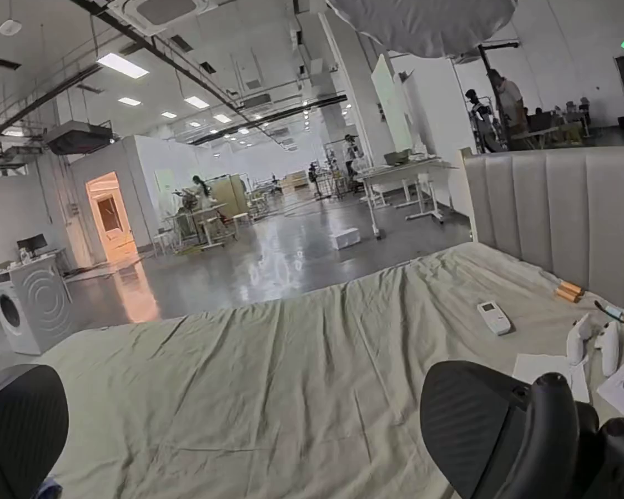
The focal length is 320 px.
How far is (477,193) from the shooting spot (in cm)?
113.1

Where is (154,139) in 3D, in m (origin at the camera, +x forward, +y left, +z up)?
(7.121, 4.039, 2.857)

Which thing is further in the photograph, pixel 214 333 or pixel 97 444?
pixel 214 333

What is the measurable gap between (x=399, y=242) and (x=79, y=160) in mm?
7835

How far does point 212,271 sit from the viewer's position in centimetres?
411.9

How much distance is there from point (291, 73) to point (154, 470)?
28.900 feet

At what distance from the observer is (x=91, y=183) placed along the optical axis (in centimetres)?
650.2

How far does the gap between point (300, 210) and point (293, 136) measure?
209.6cm

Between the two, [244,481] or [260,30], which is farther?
[260,30]

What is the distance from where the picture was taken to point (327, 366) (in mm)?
751

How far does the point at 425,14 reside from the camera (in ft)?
3.253

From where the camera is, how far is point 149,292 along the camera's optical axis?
3.790 metres

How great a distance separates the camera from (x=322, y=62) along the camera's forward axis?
7027 mm

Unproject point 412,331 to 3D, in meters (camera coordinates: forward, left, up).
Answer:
(0.801, -0.268, -0.216)

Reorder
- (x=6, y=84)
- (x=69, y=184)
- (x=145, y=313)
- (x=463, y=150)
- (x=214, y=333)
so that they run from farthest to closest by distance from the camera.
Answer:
(x=69, y=184), (x=6, y=84), (x=145, y=313), (x=463, y=150), (x=214, y=333)

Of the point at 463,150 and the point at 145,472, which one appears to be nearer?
the point at 145,472

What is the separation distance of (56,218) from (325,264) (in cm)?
700.2

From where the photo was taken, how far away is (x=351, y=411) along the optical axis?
579 millimetres

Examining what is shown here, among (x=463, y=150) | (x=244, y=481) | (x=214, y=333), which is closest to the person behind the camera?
(x=244, y=481)

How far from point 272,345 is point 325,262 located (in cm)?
243.1

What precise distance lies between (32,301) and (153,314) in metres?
1.224

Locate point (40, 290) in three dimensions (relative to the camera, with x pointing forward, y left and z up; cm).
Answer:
(208.4, 237.7, -44.9)

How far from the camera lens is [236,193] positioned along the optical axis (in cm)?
723.3
